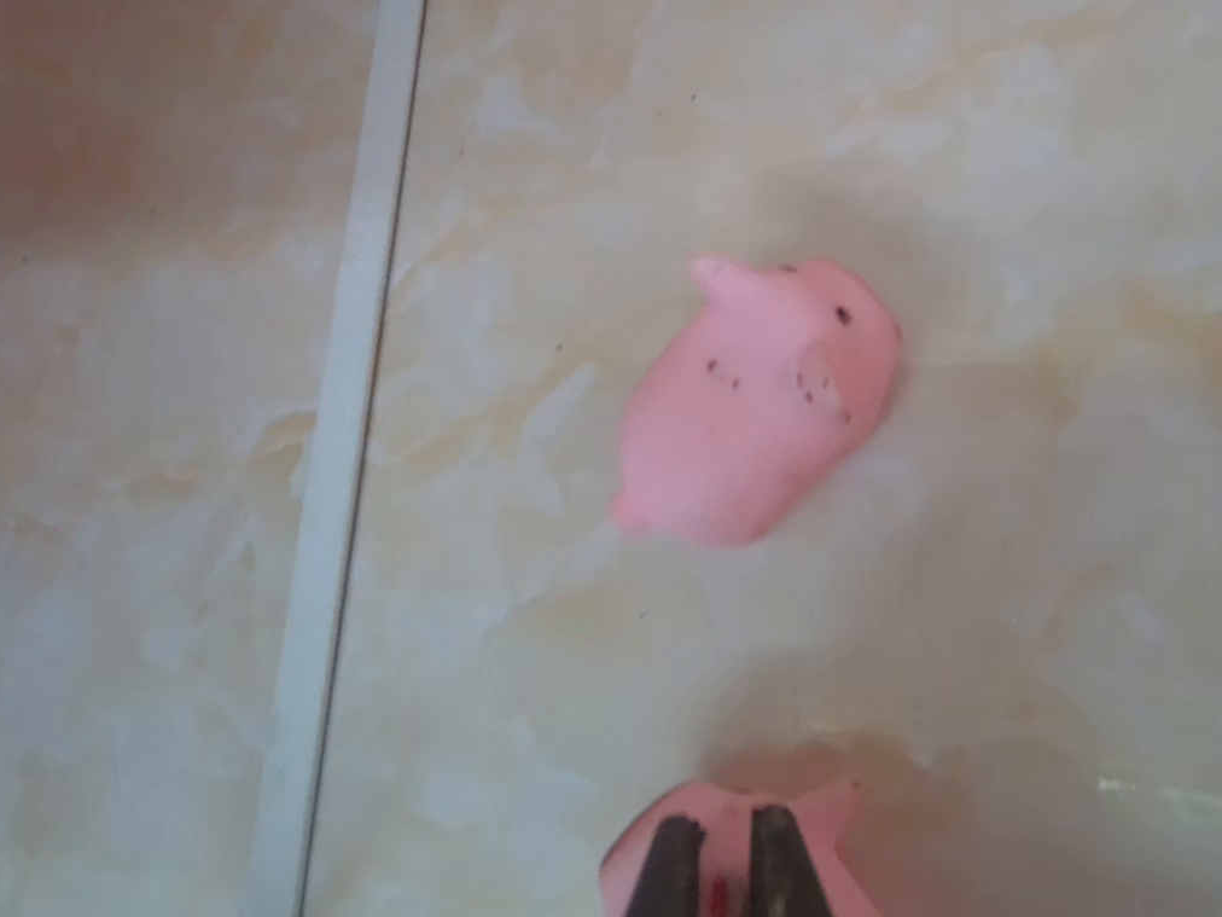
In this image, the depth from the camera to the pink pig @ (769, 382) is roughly 113 mm.
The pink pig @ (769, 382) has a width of 31 mm.
